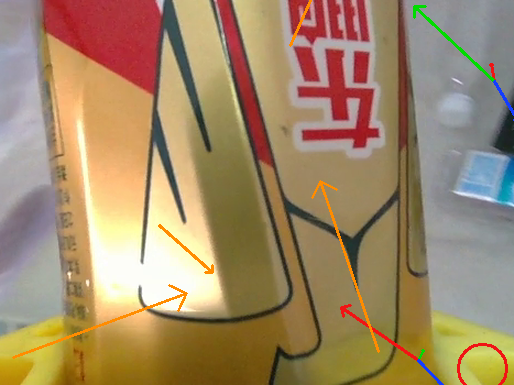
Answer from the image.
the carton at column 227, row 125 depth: 5.5 centimetres
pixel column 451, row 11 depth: 49.1 centimetres
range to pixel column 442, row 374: 7.5 centimetres
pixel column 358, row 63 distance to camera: 6.2 centimetres
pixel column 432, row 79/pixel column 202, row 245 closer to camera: Pixel column 202, row 245
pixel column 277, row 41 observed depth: 5.6 centimetres
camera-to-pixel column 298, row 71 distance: 5.8 centimetres
